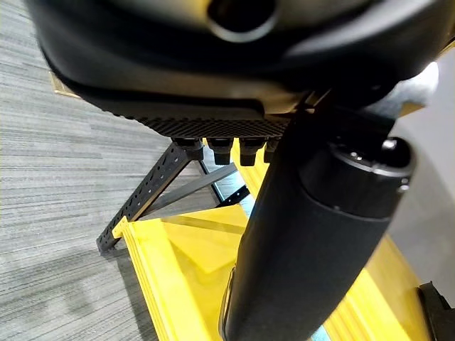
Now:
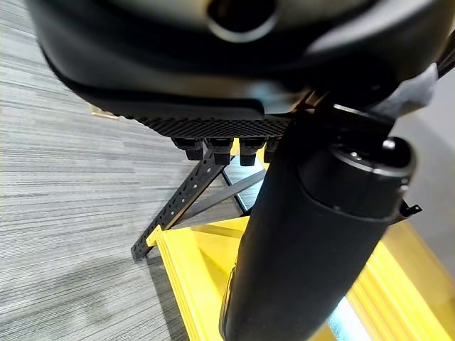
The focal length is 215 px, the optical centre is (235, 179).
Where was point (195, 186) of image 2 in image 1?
[162, 176]
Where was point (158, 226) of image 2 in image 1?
[124, 217]
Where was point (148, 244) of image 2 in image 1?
[115, 236]
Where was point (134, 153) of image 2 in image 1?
[102, 137]
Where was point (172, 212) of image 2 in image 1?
[138, 203]
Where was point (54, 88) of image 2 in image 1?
[10, 61]
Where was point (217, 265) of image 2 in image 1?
[188, 258]
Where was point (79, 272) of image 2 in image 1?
[37, 265]
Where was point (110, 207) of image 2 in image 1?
[73, 195]
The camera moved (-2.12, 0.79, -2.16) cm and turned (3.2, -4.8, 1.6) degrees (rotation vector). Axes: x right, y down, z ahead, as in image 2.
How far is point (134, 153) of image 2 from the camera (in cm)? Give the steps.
In image 1: (102, 137)
Lens distortion: small
With the camera's turn undone = (102, 137) rotated by (-3.2, 4.8, -1.6) degrees = (126, 154)
Disparity in x = 126 - 134 = -8 px, too small to triangulate
Estimated depth: about 93.5 cm
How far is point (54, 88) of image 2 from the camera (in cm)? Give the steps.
In image 1: (10, 61)
Lens distortion: too large to triangulate
Estimated depth: about 87.3 cm
